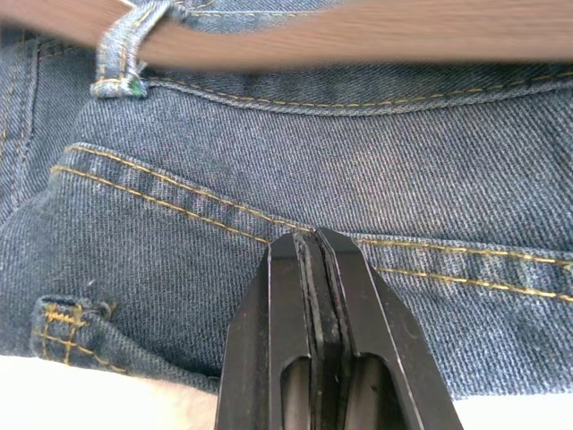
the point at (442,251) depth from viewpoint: 9 cm
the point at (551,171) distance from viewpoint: 9 cm
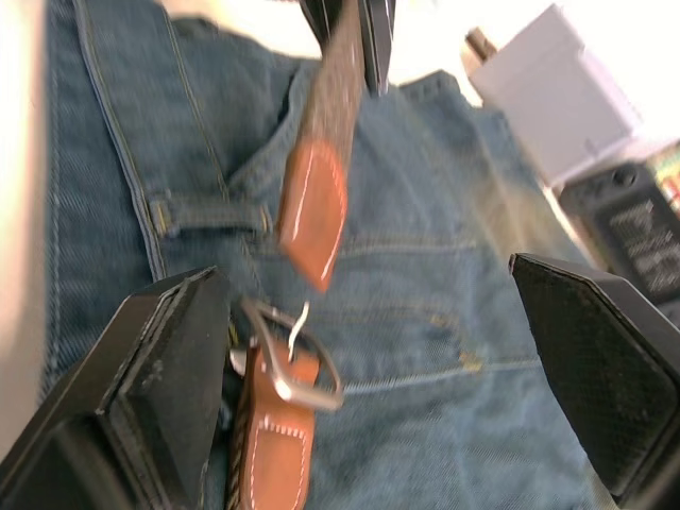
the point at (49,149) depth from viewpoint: 15 cm
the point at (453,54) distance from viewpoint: 53 cm
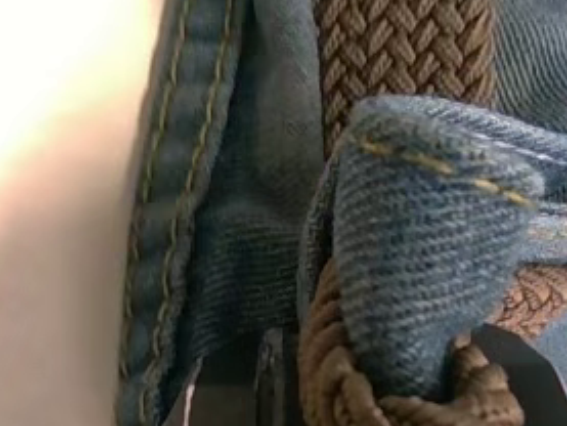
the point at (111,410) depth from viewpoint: 10 cm
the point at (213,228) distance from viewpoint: 11 cm
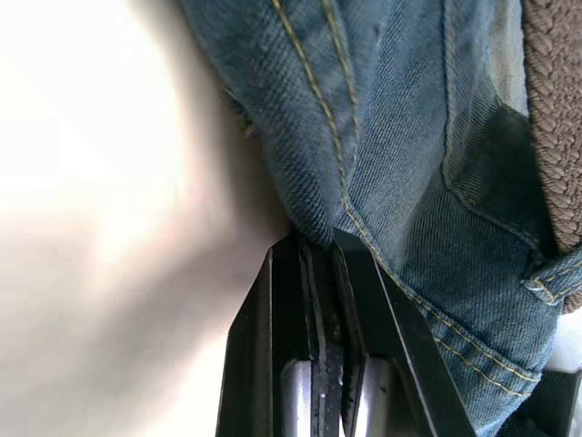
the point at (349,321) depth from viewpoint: 6 cm
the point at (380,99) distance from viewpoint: 10 cm
